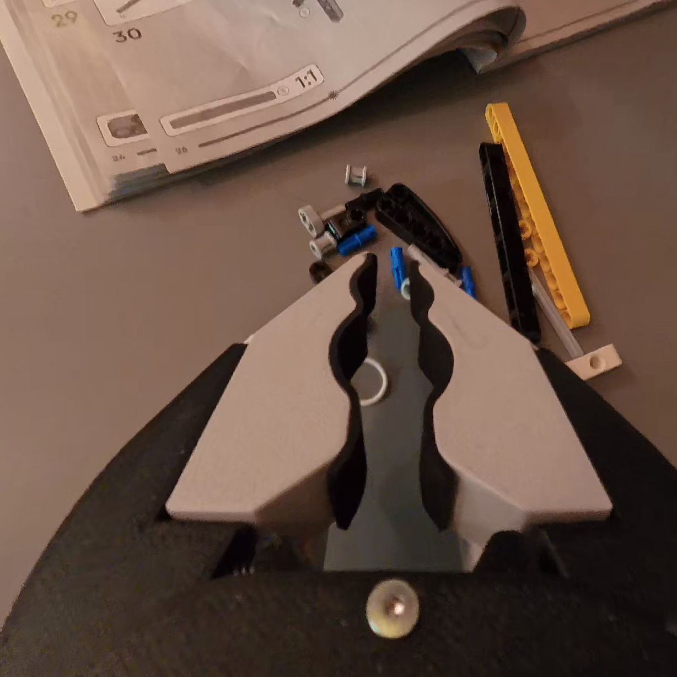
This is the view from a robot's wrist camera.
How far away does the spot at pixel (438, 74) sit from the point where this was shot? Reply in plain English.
7.4 inches from the camera.

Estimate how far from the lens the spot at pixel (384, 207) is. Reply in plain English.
It's 6.5 inches away.

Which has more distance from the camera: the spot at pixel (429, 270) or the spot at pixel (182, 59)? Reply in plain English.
The spot at pixel (182, 59) is further away.

